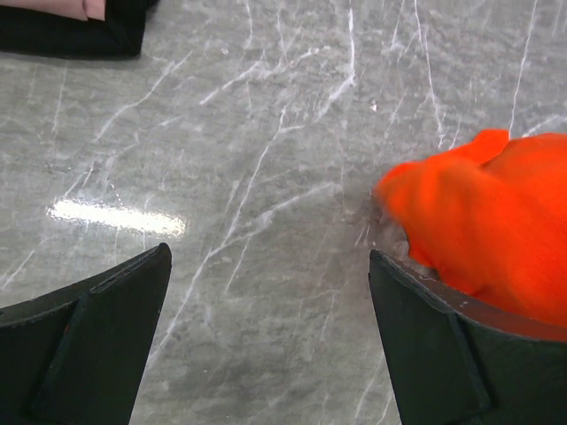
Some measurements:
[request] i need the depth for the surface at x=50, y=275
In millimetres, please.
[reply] roughly 281 mm
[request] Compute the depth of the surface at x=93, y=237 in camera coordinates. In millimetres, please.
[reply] roughly 295 mm
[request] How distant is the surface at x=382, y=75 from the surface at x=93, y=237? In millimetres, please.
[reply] roughly 357 mm
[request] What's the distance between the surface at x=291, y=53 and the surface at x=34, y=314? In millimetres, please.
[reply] roughly 371 mm
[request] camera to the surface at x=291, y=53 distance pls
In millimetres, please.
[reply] roughly 382 mm
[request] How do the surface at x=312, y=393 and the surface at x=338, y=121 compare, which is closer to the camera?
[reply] the surface at x=312, y=393
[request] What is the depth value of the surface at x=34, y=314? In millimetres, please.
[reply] roughly 76 mm
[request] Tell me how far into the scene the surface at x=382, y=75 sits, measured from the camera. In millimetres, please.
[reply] roughly 412 mm
